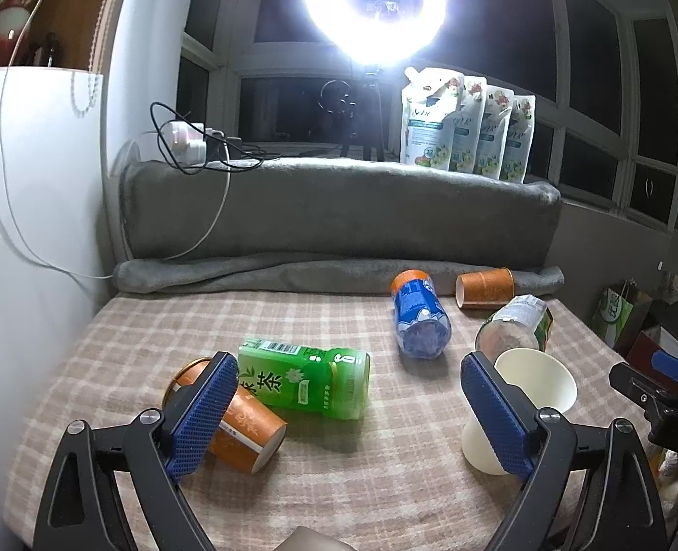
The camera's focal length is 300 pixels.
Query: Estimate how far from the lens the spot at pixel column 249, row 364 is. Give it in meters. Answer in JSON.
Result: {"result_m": 0.247}
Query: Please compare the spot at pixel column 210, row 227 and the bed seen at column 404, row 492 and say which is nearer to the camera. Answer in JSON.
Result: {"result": "bed seen at column 404, row 492"}
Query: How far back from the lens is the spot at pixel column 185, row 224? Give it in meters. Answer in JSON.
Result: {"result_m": 0.443}
